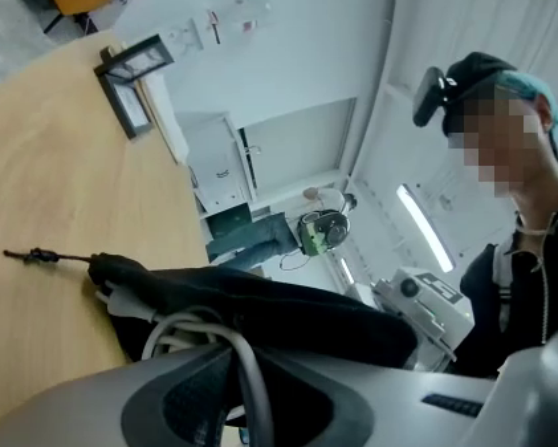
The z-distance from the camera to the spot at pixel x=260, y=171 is 300.6 centimetres.
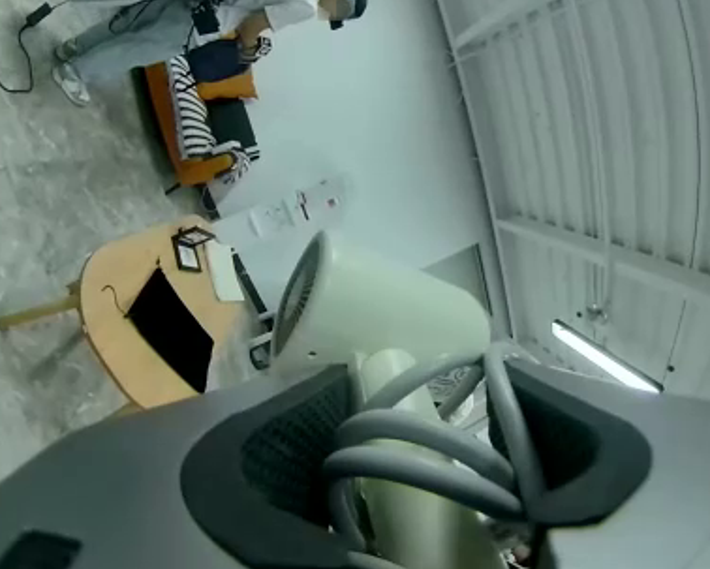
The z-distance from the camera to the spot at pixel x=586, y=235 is 175.0 centimetres.
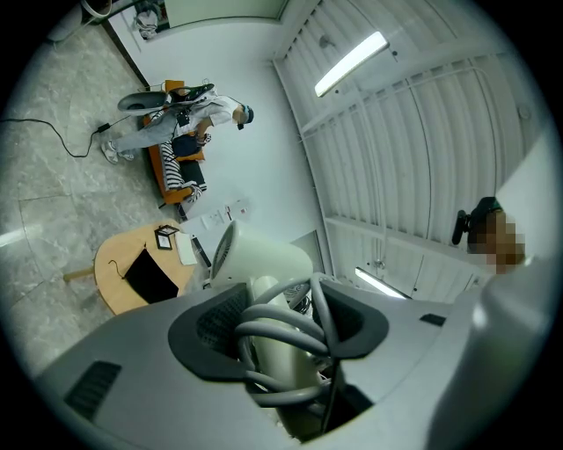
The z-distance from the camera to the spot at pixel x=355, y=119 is 141.2 centimetres.
